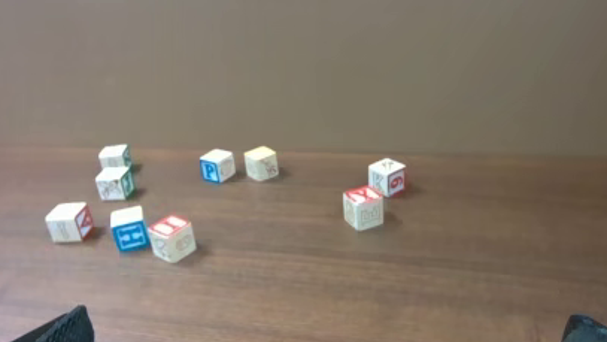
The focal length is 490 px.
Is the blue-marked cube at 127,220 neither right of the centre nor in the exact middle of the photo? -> Yes
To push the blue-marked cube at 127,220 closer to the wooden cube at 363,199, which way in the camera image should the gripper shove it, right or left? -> Right
